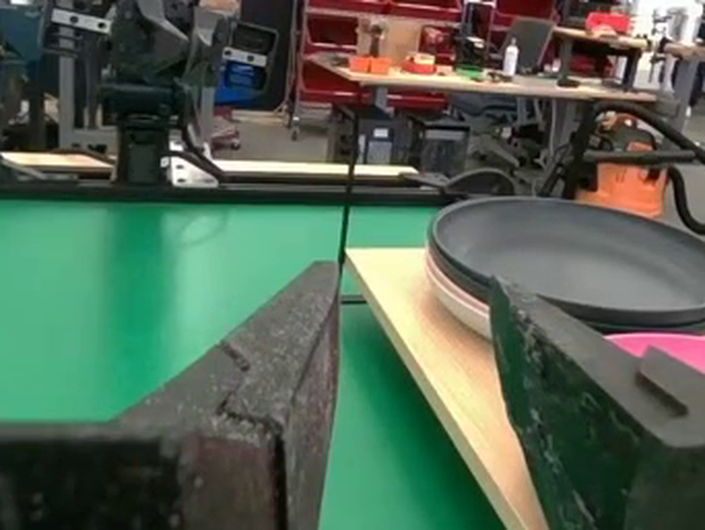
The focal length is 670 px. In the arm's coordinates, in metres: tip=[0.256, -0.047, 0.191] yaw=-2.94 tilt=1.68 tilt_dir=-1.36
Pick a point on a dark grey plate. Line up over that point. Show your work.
Dark grey plate: at (633, 273)
Going straight down, the gripper lands: below the picture
Offset right in the picture ≈ 0.205 m
Offset up in the picture ≈ 0.324 m
Picture right, in the arm's axes = (cos(yaw), sin(yaw)) = (cos(-2.94), sin(-2.94)) = (-0.980, -0.200)
Picture up, in the arm's axes = (-sin(yaw), cos(yaw)) = (0.200, -0.980)
Move = offset right × picture right + offset up × picture up = 0.205 × (-0.980, -0.200) + 0.324 × (0.200, -0.980) = (-0.136, -0.359) m
New position = tip + move = (0.256, -0.047) + (-0.136, -0.359) = (0.120, -0.406) m
Distance to move = √((-0.136)² + (-0.359)²) = 0.384 m
Already lined up (within 0.02 m)? 0.384 ≥ 0.02, so no
